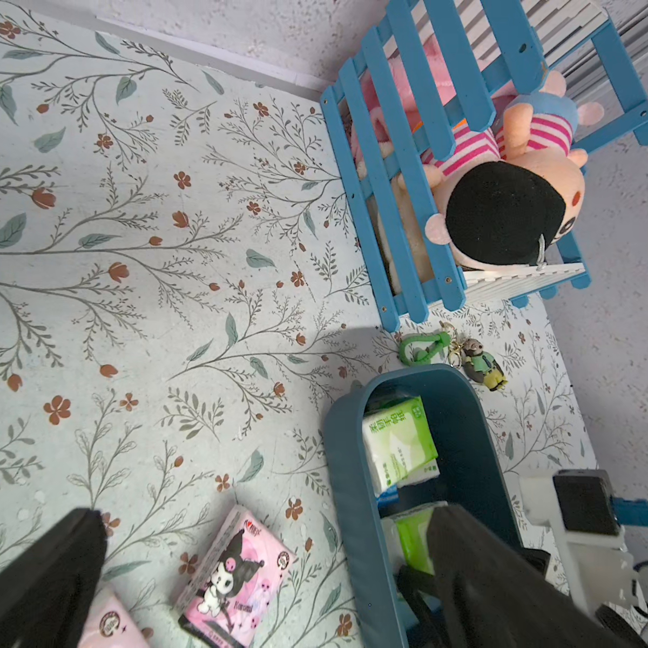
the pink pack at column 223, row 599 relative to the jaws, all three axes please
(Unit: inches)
1.3 in to the left, 6.8 in down and 2.9 in forward in the hand's frame.
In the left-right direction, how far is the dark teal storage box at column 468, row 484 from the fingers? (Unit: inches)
Approximately 7.9 in to the right.
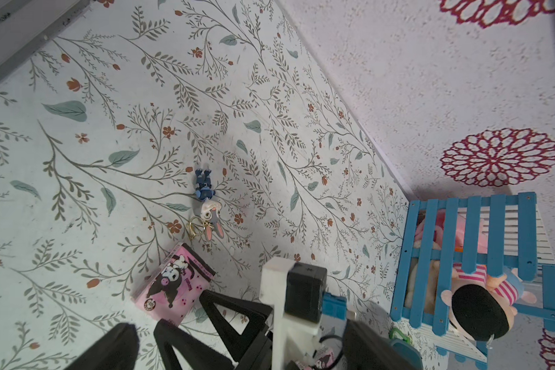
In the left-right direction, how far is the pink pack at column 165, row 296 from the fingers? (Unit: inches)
Approximately 3.3 in to the left.
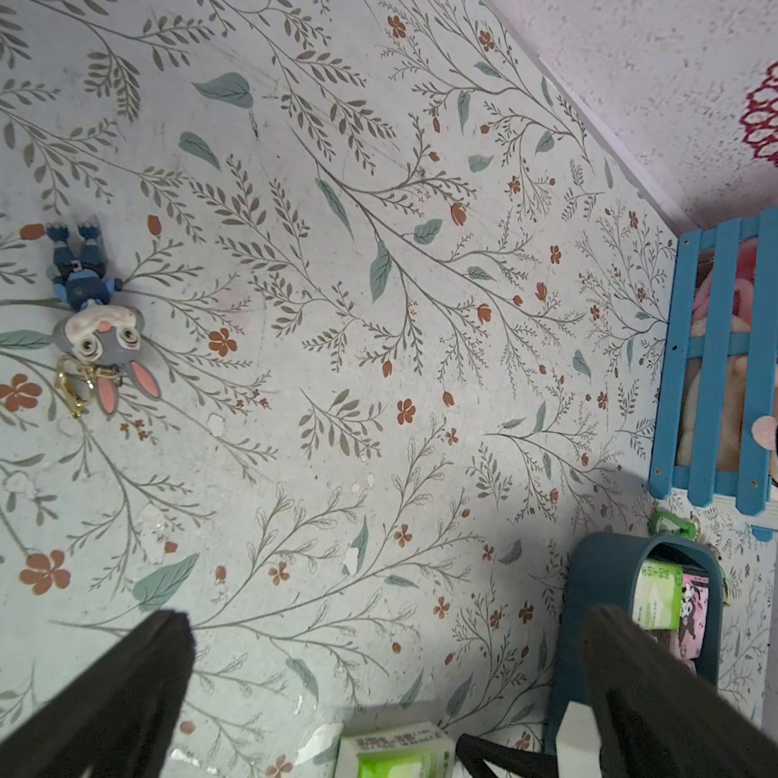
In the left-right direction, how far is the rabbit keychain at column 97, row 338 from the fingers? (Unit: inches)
Approximately 5.1 in to the left.
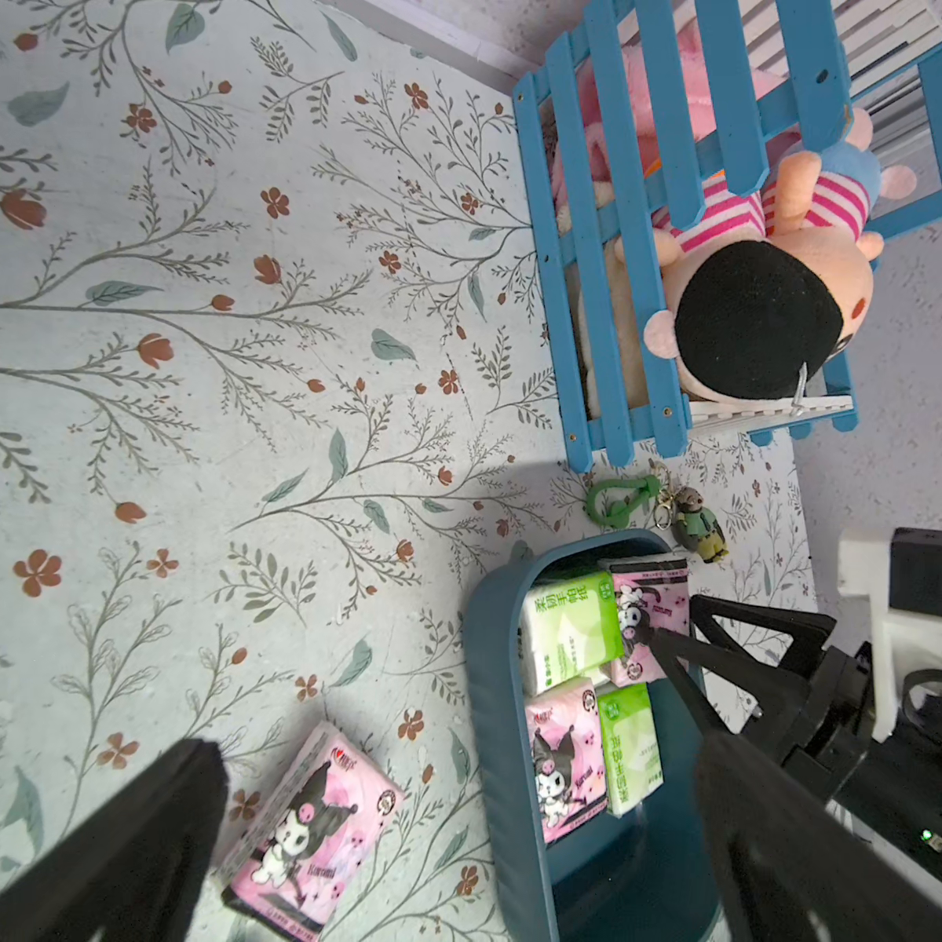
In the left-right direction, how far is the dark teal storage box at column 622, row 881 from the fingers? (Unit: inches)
Approximately 4.2 in to the right.
